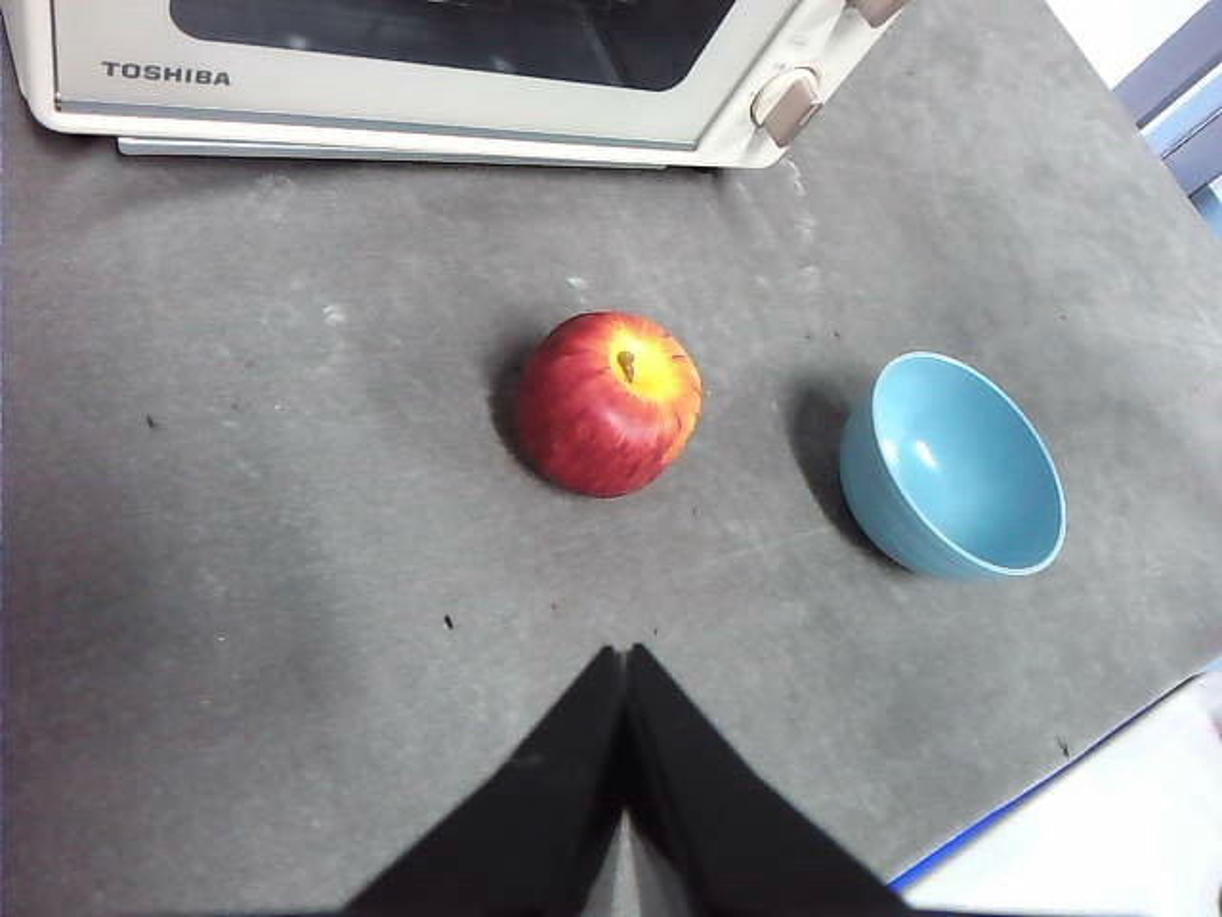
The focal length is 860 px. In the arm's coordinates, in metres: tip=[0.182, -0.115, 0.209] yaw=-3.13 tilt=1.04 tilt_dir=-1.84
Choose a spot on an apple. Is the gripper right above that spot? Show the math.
Apple: pixel (608, 402)
Spot straight below the gripper: (360, 895)
Offset right in the image ≈ 0.051 m
Offset up in the image ≈ 0.160 m
Image right, in the arm's axes = (cos(yaw), sin(yaw)) = (cos(-3.13), sin(-3.13)) = (-1.000, -0.012)
Image up, in the arm's axes = (-sin(yaw), cos(yaw)) = (0.012, -1.000)
Move = offset right × image right + offset up × image up = 0.051 × (-1.000, -0.012) + 0.160 × (0.012, -1.000) = (-0.049, -0.161) m
Goal = tip + move = (0.182, -0.115) + (-0.049, -0.161) = (0.133, -0.276) m
Length of the move = √((-0.049)² + (-0.161)²) = 0.168 m
Lined up (within 0.02 m)? 0.168 ≥ 0.02, so no
